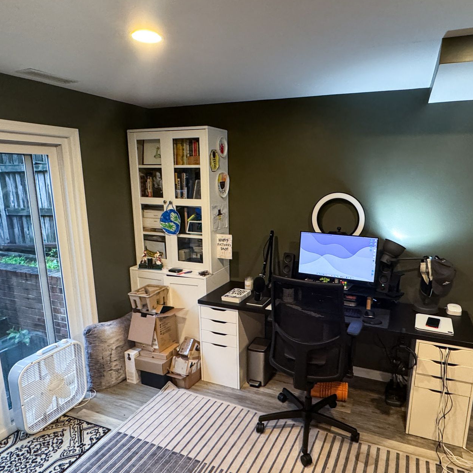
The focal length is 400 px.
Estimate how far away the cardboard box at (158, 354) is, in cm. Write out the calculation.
Opposite edges: (137, 356), (176, 349)
Real size ≈ 31.9 cm
Apparent size = √((176 - 137)² + (356 - 349)²) = 40 px
Depth = focal length × real size / apparent size = 400 × 31.9 / 40 = 319.0 cm
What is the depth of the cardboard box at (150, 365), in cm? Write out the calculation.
Opposite edges: (134, 359), (169, 366)
Real size ≈ 29.0 cm
Apparent size = √((169 - 134)² + (366 - 359)²) = 36 px
Depth = focal length × real size / apparent size = 400 × 29.0 / 36 = 322.2 cm
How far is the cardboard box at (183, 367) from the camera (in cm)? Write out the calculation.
Opposite edges: (171, 364), (199, 368)
Real size ≈ 23.2 cm
Apparent size = √((199 - 171)² + (368 - 364)²) = 28 px
Depth = focal length × real size / apparent size = 400 × 23.2 / 28 = 331.4 cm
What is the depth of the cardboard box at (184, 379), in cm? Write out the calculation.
Opposite edges: (169, 379), (201, 375)
Real size ≈ 26.0 cm
Apparent size = √((201 - 169)² + (379 - 375)²) = 32 px
Depth = focal length × real size / apparent size = 400 × 26.0 / 32 = 325.0 cm
